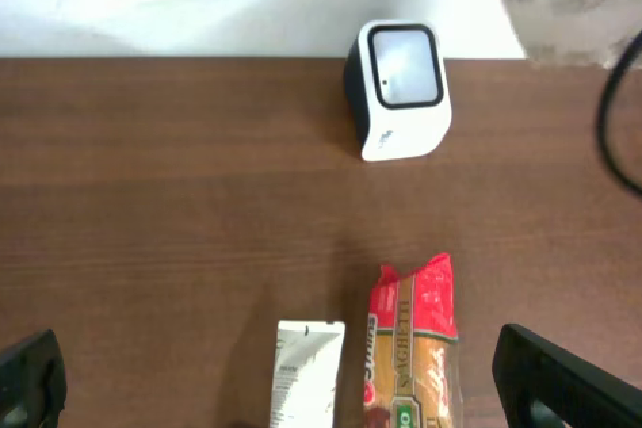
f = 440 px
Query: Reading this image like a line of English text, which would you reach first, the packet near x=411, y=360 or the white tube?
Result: the white tube
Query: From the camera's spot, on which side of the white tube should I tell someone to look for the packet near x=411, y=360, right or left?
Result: right
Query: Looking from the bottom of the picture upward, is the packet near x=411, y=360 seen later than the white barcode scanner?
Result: no
